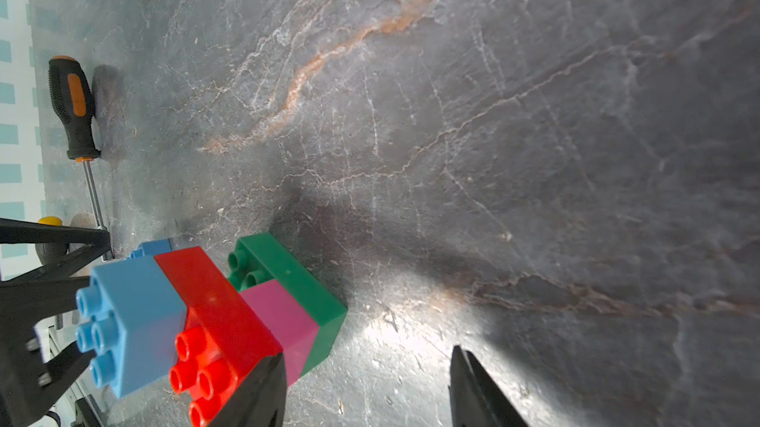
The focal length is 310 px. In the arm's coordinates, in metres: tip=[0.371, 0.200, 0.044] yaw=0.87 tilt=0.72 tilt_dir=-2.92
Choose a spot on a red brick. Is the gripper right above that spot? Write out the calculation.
Red brick: at (211, 303)
Spot straight below the gripper: (422, 342)
Offset right in the image: about -0.063 m
Offset up in the image: about 0.016 m
Image right, in the arm's axes = (cos(yaw), sin(yaw)) = (cos(0.87), sin(0.87)) = (0.645, 0.764)
Image up, in the arm's axes = (-sin(yaw), cos(yaw)) = (-0.764, 0.645)
Move = offset right * image right + offset up * image up = -0.063 * (0.645, 0.764) + 0.016 * (-0.764, 0.645) = (-0.053, -0.038) m
New position = tip + move = (0.371, 0.200) + (-0.053, -0.038) = (0.318, 0.162) m
Length of the move = sqrt((-0.053)^2 + (-0.038)^2) = 0.065 m
Lined up (within 0.02 m)? 0.065 >= 0.02, so no
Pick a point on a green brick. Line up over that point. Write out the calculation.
Green brick: at (291, 275)
Spot straight below the gripper: (422, 342)
Offset right in the image: about -0.063 m
Offset up in the image: about 0.017 m
Image right, in the arm's axes = (cos(yaw), sin(yaw)) = (cos(0.87), sin(0.87)) = (0.645, 0.764)
Image up, in the arm's axes = (-sin(yaw), cos(yaw)) = (-0.764, 0.645)
Move = offset right * image right + offset up * image up = -0.063 * (0.645, 0.764) + 0.017 * (-0.764, 0.645) = (-0.054, -0.037) m
New position = tip + move = (0.371, 0.200) + (-0.054, -0.037) = (0.317, 0.163) m
Length of the move = sqrt((-0.054)^2 + (-0.037)^2) = 0.065 m
Already lined up (within 0.02 m)? 0.065 >= 0.02, so no
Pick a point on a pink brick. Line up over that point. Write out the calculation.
Pink brick: at (282, 316)
Spot straight below the gripper: (422, 342)
Offset right in the image: about -0.049 m
Offset up in the image: about 0.008 m
Image right, in the arm's axes = (cos(yaw), sin(yaw)) = (cos(0.87), sin(0.87)) = (0.645, 0.764)
Image up, in the arm's axes = (-sin(yaw), cos(yaw)) = (-0.764, 0.645)
Move = offset right * image right + offset up * image up = -0.049 * (0.645, 0.764) + 0.008 * (-0.764, 0.645) = (-0.038, -0.032) m
New position = tip + move = (0.371, 0.200) + (-0.038, -0.032) = (0.333, 0.168) m
Length of the move = sqrt((-0.038)^2 + (-0.032)^2) = 0.050 m
Already lined up (within 0.02 m)? 0.050 >= 0.02, so no
